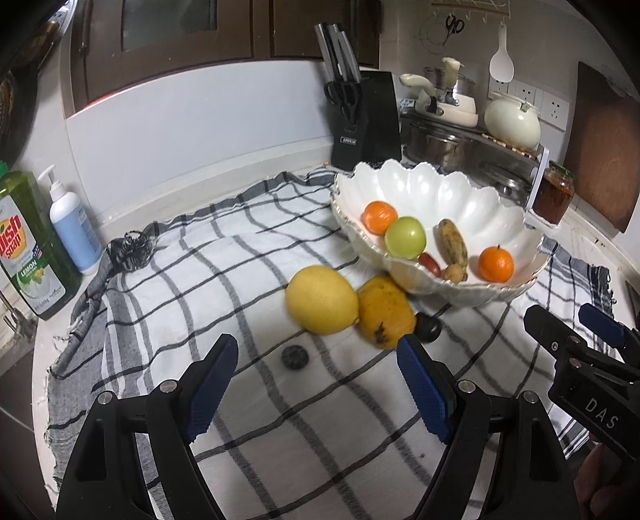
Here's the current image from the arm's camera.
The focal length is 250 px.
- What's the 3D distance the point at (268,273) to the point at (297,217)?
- 11.9 centimetres
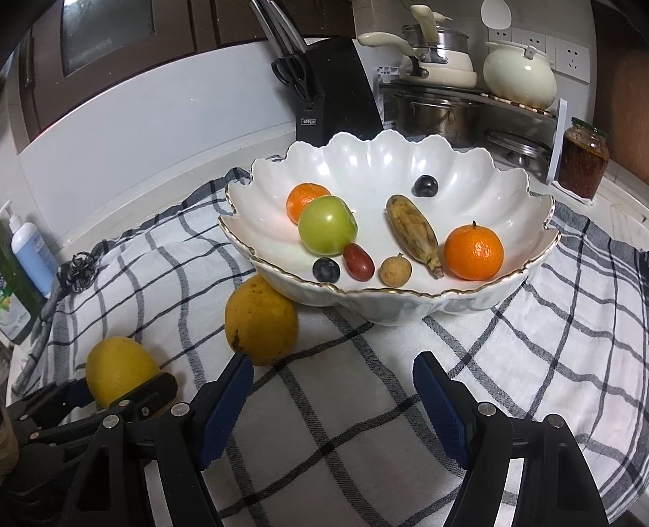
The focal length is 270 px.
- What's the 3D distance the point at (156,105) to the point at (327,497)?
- 52.4 centimetres
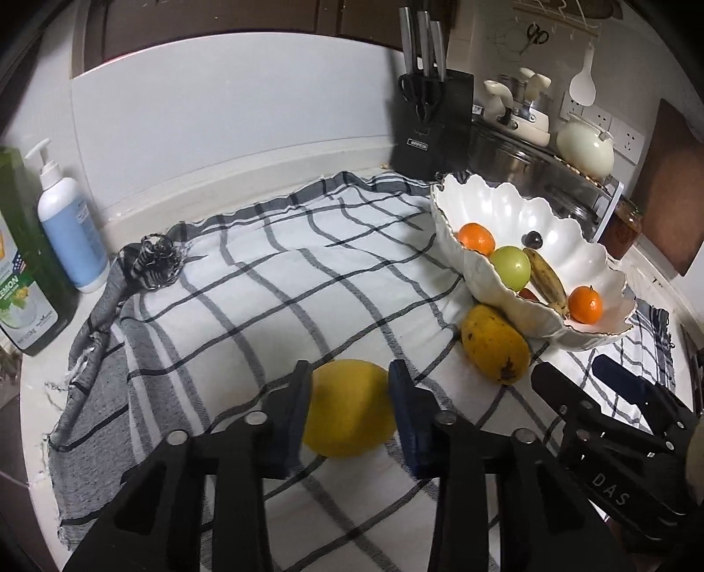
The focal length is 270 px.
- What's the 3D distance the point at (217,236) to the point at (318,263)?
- 12.3 centimetres
